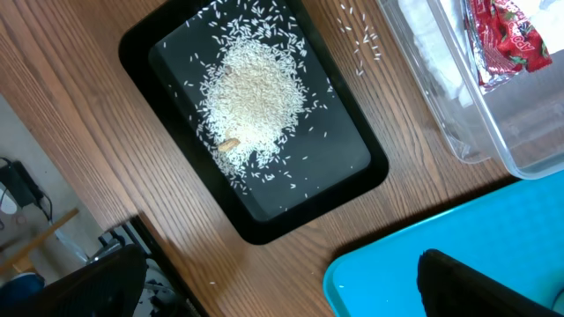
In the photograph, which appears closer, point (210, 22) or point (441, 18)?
point (441, 18)

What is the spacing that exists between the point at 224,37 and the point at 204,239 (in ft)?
0.837

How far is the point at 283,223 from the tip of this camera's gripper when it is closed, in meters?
0.276

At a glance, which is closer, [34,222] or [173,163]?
[173,163]

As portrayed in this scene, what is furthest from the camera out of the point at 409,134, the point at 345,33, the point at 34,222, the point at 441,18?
the point at 34,222

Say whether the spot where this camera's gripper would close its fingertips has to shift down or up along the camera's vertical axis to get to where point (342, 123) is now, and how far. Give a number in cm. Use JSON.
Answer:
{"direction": "up", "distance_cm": 7.6}

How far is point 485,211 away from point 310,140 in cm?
23.1

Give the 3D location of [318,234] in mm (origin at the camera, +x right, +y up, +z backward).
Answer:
(45, -97, -372)

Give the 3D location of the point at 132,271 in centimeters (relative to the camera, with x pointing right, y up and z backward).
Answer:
(-4.6, -3.4, -8.7)

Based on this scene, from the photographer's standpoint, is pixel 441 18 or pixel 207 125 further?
pixel 207 125

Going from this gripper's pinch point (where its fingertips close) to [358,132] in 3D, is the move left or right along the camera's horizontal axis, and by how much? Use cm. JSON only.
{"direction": "right", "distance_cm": 8.8}

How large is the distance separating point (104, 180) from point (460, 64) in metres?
0.421

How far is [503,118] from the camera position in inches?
12.46

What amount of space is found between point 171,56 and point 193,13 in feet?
0.175

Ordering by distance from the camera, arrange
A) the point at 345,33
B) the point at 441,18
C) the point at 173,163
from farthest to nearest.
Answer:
the point at 173,163 → the point at 345,33 → the point at 441,18

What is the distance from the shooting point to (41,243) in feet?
4.517

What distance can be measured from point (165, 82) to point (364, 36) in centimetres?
23.1

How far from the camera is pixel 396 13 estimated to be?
0.293 metres

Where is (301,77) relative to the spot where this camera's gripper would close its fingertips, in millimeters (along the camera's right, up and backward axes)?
(21, 126, -226)

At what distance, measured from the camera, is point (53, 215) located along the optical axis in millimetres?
1365

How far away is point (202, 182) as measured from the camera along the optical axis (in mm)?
362

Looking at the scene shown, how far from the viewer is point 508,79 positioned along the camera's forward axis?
0.279 metres

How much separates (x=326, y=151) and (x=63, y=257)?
1649 mm

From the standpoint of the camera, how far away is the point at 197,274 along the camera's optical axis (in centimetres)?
39.7

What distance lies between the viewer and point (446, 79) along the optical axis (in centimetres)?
29.7

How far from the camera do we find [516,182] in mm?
333

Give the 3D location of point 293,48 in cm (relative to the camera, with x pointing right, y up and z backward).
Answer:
(1.1, 12.2, -31.5)
